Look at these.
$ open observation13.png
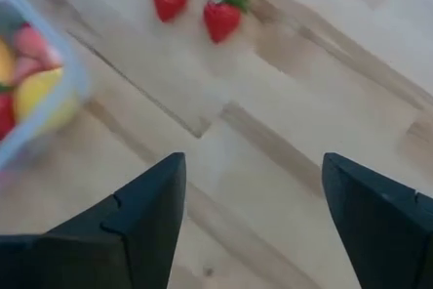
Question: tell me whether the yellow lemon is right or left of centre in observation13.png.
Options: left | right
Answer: left

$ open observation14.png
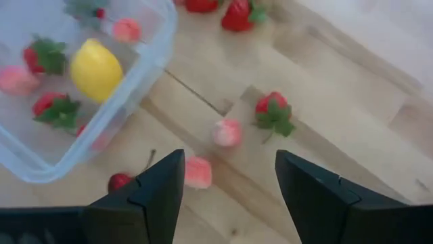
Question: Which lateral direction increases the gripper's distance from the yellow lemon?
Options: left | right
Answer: right

